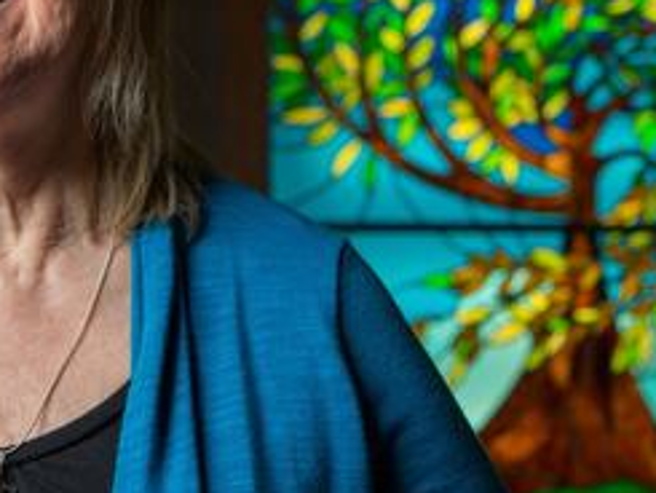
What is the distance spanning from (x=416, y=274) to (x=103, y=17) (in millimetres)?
3789

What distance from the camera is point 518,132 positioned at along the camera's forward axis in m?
5.29

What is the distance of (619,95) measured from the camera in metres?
5.29

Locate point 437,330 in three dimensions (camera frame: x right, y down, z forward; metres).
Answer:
(0.26, 0.20, 5.23)

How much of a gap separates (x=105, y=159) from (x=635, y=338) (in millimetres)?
3816

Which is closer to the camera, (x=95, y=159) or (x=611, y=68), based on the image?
(x=95, y=159)

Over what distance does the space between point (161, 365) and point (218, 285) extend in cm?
9

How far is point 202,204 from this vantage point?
61.4 inches

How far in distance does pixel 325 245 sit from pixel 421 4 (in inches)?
153

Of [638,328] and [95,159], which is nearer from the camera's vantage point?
[95,159]

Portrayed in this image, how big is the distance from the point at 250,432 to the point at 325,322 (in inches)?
3.7

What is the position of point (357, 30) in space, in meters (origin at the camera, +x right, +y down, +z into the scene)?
(0.07, -0.53, 5.30)

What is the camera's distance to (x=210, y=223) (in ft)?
5.06

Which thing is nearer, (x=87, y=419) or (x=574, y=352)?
(x=87, y=419)

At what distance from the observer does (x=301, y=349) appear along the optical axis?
1442 millimetres

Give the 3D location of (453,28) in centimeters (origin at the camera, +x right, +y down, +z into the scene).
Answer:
(31, -53, 530)

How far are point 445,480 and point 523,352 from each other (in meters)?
3.79

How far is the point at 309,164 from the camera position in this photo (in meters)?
5.27

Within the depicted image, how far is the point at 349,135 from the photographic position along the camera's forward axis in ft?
17.3

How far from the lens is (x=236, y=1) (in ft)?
17.0

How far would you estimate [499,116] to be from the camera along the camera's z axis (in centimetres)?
528
